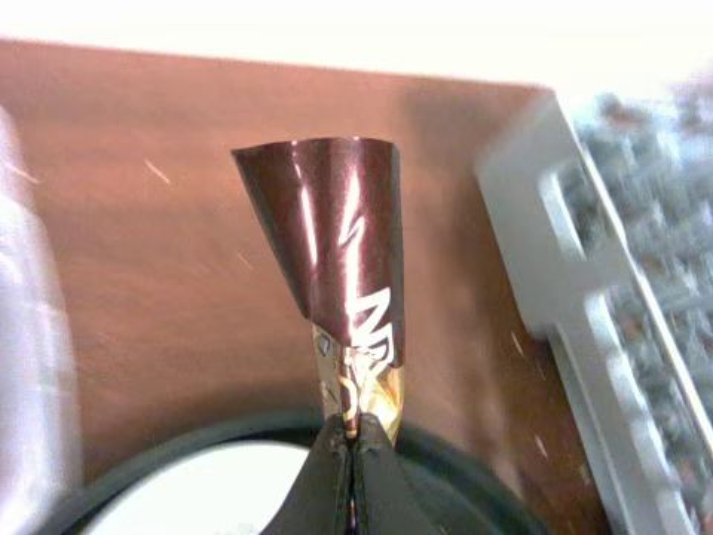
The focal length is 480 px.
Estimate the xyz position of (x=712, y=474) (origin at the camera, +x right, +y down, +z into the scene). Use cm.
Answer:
(20.0, 11.6, 26.7)

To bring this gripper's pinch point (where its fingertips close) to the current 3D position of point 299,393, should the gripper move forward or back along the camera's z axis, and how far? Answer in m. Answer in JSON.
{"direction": "forward", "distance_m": 0.209}

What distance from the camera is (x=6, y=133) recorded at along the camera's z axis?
1.048 feet

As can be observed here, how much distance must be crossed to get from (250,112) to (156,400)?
9.26 inches

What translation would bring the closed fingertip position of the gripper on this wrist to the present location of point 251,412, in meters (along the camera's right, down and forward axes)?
(-0.062, 0.053, 0.195)

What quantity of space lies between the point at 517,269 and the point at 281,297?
7.54 inches

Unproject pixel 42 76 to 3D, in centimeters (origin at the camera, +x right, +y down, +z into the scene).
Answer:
(-22.8, -13.8, 34.7)

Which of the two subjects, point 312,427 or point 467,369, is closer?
point 312,427

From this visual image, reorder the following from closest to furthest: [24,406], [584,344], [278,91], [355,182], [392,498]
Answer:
[392,498] → [355,182] → [24,406] → [584,344] → [278,91]

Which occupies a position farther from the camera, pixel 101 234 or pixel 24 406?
pixel 101 234

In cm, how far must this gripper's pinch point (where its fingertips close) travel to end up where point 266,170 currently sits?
5.6

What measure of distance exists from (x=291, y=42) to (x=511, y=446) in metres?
0.370

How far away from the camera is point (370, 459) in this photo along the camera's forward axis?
7.3 cm

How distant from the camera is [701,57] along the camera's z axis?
567 mm

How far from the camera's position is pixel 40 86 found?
34.3 centimetres

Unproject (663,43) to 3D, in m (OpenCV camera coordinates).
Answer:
(0.340, -0.248, 0.530)

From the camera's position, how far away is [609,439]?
0.317m

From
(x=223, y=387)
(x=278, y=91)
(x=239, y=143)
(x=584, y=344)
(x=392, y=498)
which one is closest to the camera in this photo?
(x=392, y=498)

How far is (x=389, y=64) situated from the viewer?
467 mm

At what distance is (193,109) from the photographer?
376 mm

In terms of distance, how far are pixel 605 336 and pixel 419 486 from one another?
0.159 meters

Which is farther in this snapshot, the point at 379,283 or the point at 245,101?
the point at 245,101

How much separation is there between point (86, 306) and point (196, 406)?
0.089 metres

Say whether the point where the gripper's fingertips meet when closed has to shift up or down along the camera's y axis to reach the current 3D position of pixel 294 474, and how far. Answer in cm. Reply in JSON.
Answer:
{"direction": "down", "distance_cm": 8.3}

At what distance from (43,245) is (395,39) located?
33.5 centimetres

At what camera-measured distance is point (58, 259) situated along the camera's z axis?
0.964 feet

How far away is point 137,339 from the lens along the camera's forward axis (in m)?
0.288
